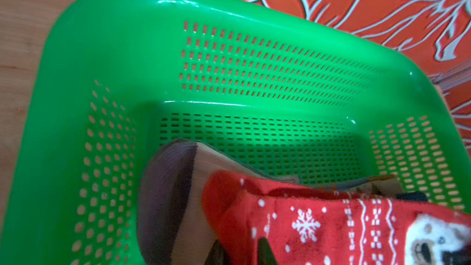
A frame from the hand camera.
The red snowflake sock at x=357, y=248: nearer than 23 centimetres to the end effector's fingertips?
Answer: yes
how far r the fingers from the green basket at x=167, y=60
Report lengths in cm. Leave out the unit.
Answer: 15
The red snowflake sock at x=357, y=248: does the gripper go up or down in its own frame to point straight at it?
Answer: down
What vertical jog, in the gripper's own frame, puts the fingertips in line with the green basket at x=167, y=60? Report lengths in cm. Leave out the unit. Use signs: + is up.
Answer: 7
